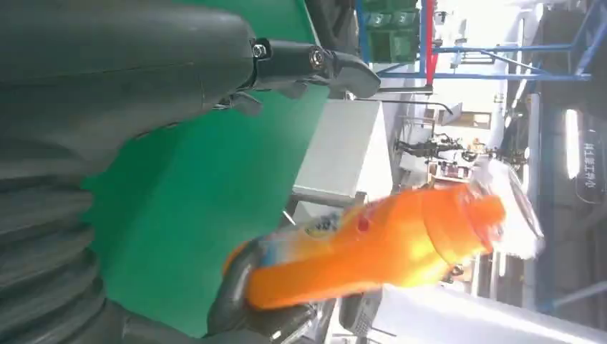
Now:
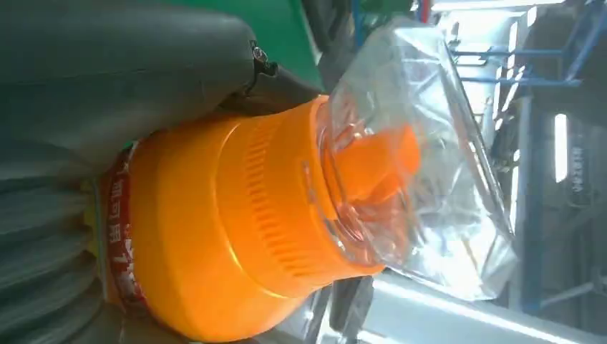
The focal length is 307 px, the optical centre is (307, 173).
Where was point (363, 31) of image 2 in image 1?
[367, 30]
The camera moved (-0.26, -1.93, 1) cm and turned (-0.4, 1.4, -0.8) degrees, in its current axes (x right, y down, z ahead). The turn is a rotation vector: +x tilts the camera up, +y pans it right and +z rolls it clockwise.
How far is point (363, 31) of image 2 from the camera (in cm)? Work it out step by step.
Same point in image 1: (367, 30)
Lens distortion: small
Without the rotation = (367, 30) rotated by (0.4, -1.4, 0.8) degrees = (361, 29)
Shift in x = 361 - 363 = -2 px, too small to triangulate
Estimated depth ≈ 249.5 cm
